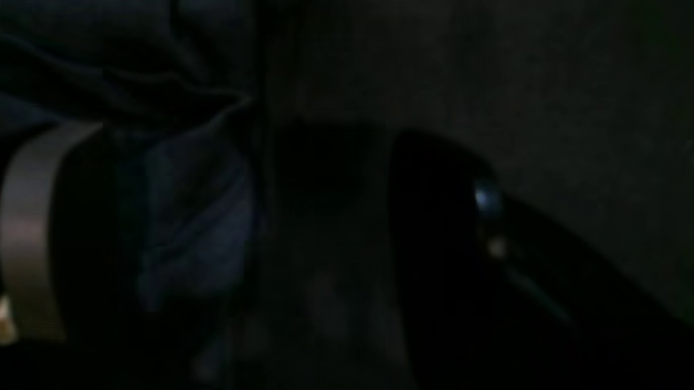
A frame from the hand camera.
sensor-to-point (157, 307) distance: 151 millimetres.
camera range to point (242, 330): 162 millimetres.
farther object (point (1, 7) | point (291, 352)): Point (291, 352).
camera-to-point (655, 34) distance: 145 millimetres.
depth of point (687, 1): 144 millimetres.
